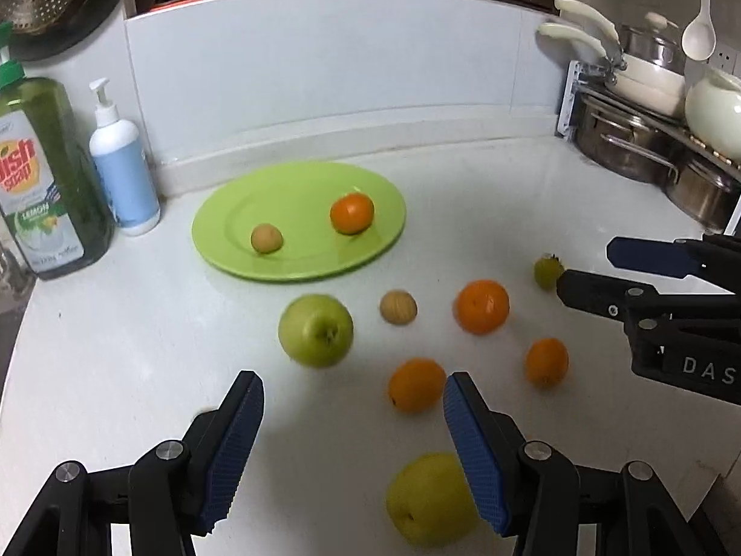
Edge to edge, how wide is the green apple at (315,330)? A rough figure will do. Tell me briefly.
0.05 meters wide.

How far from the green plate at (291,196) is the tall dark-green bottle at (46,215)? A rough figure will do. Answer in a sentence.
I get 0.28 meters.

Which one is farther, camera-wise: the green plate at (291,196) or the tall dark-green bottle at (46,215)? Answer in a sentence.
The green plate, it's more distant.

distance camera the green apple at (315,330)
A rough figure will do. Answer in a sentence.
The camera is 0.23 meters from the green apple at (315,330).

